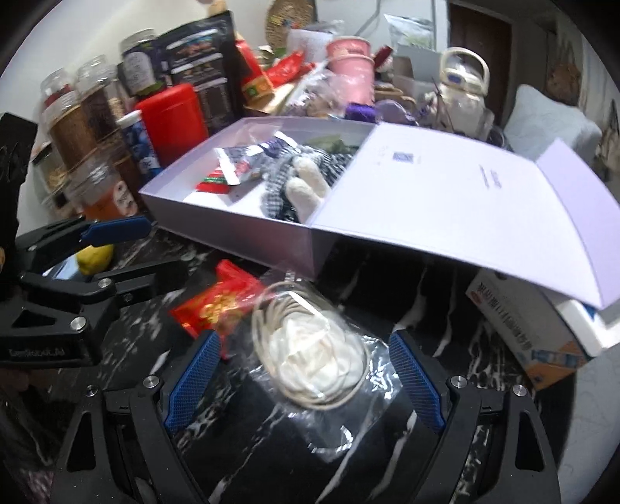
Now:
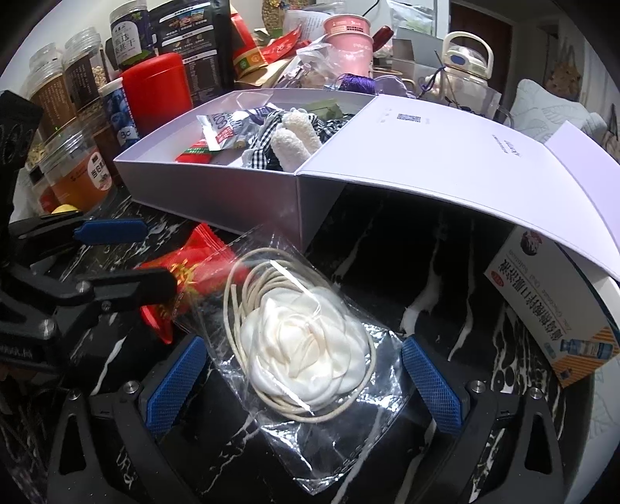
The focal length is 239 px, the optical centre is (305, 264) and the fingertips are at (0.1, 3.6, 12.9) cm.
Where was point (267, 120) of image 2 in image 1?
[280, 161]
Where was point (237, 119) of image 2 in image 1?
[252, 154]
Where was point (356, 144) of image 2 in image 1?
[357, 192]
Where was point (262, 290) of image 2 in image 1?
[282, 315]
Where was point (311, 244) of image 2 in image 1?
[320, 273]
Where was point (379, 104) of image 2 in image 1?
[376, 140]
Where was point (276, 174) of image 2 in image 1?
[291, 225]
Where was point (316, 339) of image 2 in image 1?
[325, 349]
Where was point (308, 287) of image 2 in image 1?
[318, 310]
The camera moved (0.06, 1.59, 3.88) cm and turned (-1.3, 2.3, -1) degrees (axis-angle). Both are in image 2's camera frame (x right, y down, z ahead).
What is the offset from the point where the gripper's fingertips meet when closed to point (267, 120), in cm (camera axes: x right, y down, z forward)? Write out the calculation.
Match in image 1: (280, 161)
Lens distortion: too large to triangulate
Depth ≈ 16.3 cm
Right of the camera ≈ -3.0 cm
Down from the camera ≈ -11.4 cm
From the fingertips = (right, down, depth) - fingertips = (-3.0, -11.4, 16.3) - (0.1, 3.6, 12.9) = (-3.1, -15.0, 3.4) cm
Between the fingers? no
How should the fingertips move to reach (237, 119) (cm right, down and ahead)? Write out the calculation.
Match in image 1: (252, 154)
Lens distortion: too large to triangulate
Depth ≈ 21.2 cm
Right of the camera ≈ -7.2 cm
Down from the camera ≈ -15.3 cm
From the fingertips = (right, down, depth) - fingertips = (-7.2, -15.3, 21.2) - (0.1, 3.6, 12.9) = (-7.3, -18.9, 8.3) cm
Between the fingers? no
